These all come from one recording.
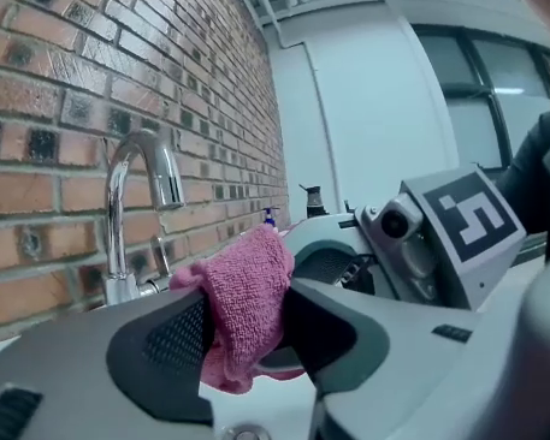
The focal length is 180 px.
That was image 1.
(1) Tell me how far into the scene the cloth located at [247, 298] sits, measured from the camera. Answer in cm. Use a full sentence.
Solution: The camera sees the cloth located at [247, 298] at a depth of 8.0cm.
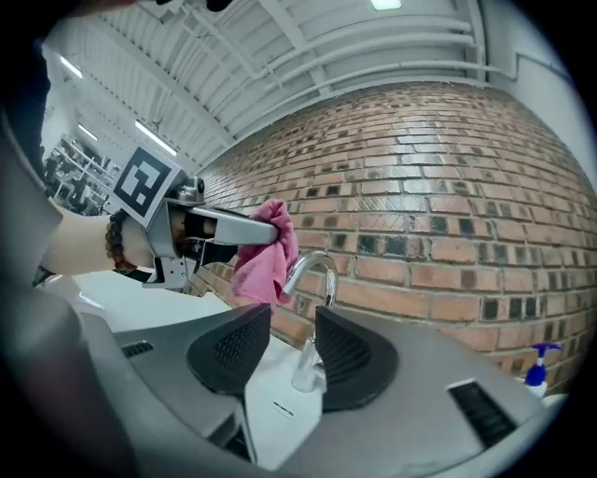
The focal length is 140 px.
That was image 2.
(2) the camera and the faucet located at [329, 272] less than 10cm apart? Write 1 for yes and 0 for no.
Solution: 0
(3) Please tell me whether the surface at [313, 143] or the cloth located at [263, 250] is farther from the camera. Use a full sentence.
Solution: Looking at the surface at [313, 143] and the cloth located at [263, 250], the one further back is the surface at [313, 143].
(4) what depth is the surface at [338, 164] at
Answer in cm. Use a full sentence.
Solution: In this image, the depth of the surface at [338, 164] is roughly 49.1cm.
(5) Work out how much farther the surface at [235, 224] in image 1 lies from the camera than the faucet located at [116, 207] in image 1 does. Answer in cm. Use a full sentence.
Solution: The additional distance from the camera to the surface at [235, 224] in image 1, beyond the faucet located at [116, 207] in image 1, is 45.7cm.
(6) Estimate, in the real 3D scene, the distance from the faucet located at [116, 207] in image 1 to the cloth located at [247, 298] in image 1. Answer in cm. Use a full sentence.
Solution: The straight-line distance between the faucet located at [116, 207] in image 1 and the cloth located at [247, 298] in image 1 is 19.1cm.
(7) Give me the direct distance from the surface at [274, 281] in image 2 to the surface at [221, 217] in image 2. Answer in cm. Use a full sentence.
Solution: In the real scene, the surface at [274, 281] in image 2 and the surface at [221, 217] in image 2 are separated by 9.0cm, point to point.
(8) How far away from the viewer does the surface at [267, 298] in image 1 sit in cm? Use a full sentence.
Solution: The z-distance from the camera to the surface at [267, 298] in image 1 is 8.5cm.
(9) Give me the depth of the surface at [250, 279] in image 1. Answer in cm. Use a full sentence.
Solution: The surface at [250, 279] in image 1 lies at roughly 8.3cm from the camera.
